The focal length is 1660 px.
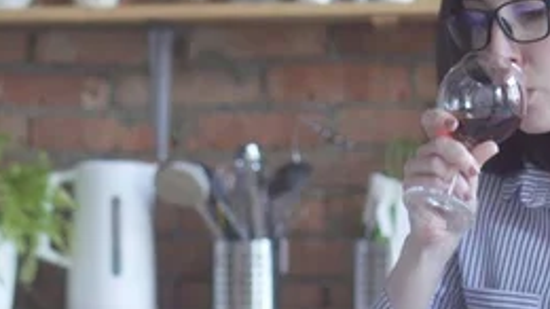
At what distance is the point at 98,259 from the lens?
3027 mm

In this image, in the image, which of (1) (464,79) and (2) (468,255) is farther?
(2) (468,255)

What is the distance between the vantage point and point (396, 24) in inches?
125

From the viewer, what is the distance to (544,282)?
1.77 metres

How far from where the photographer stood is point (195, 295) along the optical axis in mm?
3235

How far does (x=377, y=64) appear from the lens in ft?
10.6

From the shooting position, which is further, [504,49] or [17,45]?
[17,45]

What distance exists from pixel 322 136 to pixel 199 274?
36cm

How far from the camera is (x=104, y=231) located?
3.02 metres

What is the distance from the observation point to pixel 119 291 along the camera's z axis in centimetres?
303

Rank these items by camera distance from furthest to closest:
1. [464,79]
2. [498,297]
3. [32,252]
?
[32,252] → [498,297] → [464,79]

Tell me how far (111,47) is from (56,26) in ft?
0.38

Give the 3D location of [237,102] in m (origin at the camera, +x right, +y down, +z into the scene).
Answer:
(-0.07, -0.10, 3.25)

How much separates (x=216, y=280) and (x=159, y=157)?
32 cm

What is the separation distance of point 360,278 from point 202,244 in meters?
0.39

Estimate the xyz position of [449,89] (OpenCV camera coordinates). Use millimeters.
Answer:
(154, -57, 1458)

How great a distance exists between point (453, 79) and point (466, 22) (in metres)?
0.23

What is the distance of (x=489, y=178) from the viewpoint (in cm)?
189

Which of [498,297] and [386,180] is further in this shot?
[386,180]

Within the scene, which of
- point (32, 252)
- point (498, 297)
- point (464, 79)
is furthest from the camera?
point (32, 252)

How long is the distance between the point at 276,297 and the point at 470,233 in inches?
48.5

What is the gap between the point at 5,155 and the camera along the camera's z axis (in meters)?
3.28

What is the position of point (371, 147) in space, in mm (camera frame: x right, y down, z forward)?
(188, -14, 3225)
